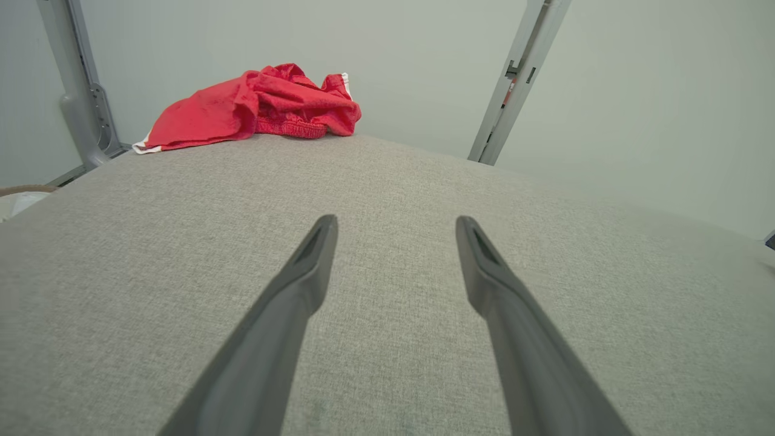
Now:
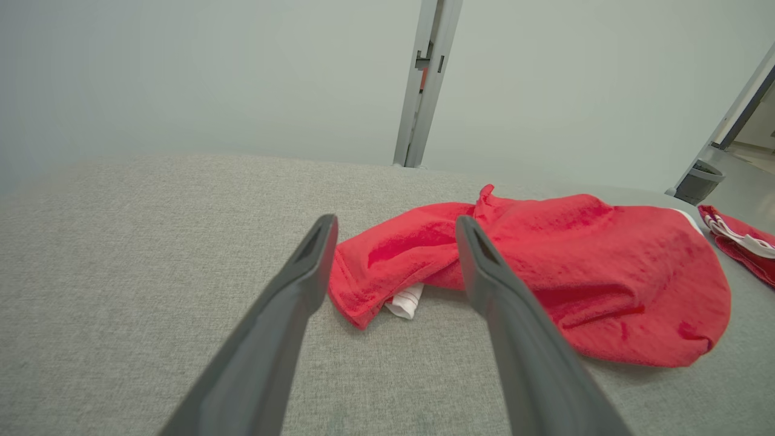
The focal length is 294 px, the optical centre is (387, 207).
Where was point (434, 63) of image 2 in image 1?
[524, 73]
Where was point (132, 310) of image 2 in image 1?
[285, 219]
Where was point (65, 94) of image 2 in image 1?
[205, 63]
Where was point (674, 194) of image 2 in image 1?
[766, 241]
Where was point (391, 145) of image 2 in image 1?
[468, 144]
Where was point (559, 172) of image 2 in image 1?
[635, 200]
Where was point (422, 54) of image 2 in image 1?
[514, 64]
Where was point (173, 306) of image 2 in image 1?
[313, 222]
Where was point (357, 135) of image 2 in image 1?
[438, 132]
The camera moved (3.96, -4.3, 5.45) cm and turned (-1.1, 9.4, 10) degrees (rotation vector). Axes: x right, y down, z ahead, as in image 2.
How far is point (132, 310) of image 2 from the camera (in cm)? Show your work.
Same point in image 1: (285, 219)
Lens distortion: too large to triangulate
Estimated depth ≈ 18.6 cm
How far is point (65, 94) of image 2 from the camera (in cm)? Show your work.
Same point in image 1: (205, 63)
Lens distortion: too large to triangulate
Estimated depth ≈ 53.3 cm
